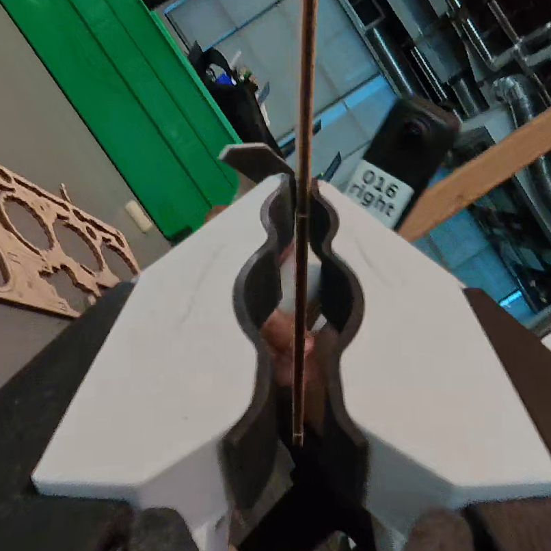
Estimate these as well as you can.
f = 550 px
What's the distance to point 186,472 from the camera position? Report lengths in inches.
2.7
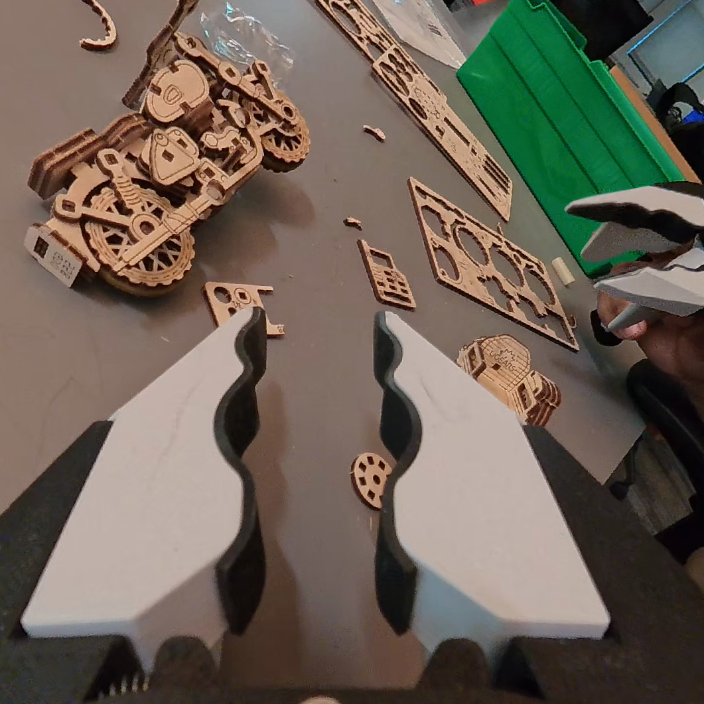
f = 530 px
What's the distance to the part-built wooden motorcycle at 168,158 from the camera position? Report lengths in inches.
6.6
